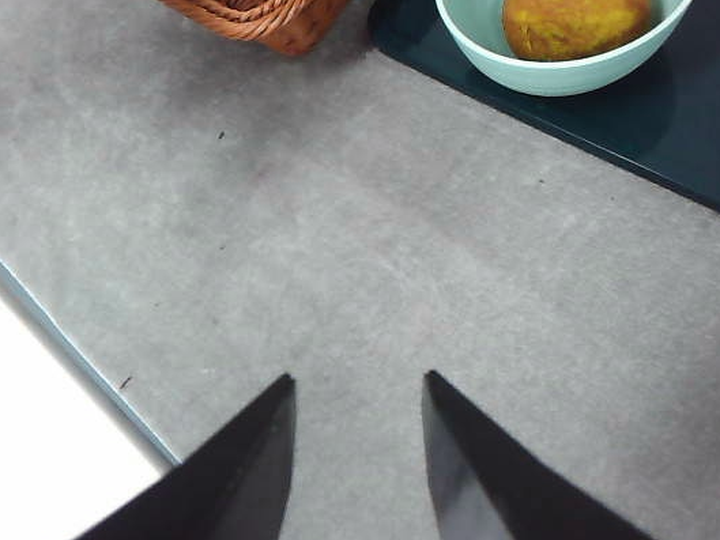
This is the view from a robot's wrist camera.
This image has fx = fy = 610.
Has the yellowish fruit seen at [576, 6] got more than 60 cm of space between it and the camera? no
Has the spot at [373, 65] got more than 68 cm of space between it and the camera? no
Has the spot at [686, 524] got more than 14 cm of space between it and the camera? yes
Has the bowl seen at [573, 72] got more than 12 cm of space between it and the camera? yes
